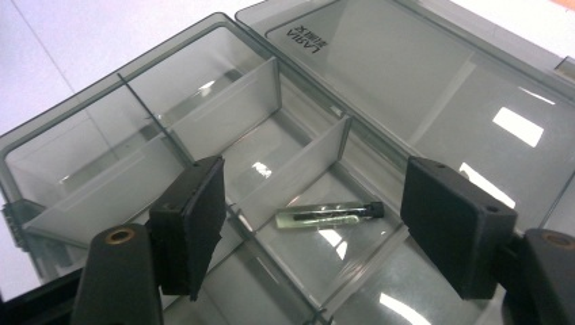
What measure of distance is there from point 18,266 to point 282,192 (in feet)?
0.45

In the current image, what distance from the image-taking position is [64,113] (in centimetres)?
13.9

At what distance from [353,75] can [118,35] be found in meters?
0.17

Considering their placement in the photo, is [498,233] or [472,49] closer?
[498,233]

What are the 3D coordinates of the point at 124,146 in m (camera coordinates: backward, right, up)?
(-0.173, -0.096, 0.009)

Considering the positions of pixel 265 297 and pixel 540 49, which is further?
pixel 540 49

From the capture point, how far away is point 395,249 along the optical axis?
0.456ft

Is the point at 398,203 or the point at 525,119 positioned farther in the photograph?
the point at 525,119

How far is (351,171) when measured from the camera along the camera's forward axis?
15.8 cm

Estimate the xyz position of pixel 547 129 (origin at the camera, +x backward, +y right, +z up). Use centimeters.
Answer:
(-16.8, 15.0, 1.9)

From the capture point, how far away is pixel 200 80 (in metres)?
0.20

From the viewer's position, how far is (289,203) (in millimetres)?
151

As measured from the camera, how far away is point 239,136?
168mm

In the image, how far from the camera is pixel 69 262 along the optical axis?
0.12m

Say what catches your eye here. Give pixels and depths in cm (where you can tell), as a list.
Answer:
- transparent grey organizer box (95, 122)
- lid (435, 88): 18.4 cm

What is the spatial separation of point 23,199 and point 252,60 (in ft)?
0.48

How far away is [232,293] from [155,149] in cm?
7.3

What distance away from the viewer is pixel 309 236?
0.472 ft
